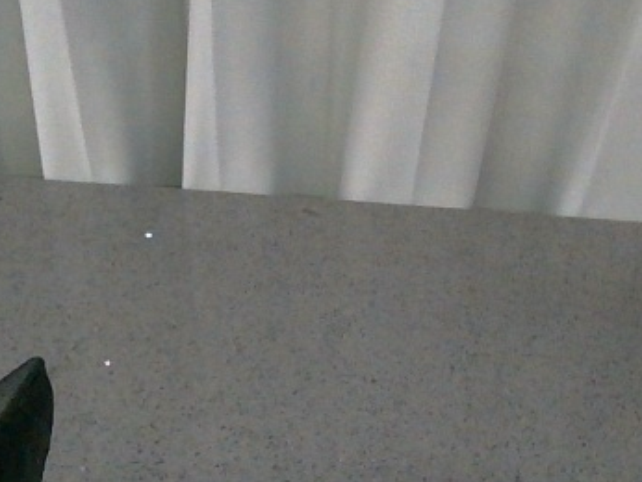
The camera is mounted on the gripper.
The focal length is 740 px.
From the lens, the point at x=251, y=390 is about 467 mm away.
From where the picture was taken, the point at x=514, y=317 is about 547 mm away.
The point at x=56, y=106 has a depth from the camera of 628 mm.
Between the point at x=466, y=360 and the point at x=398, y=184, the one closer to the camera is the point at x=466, y=360.
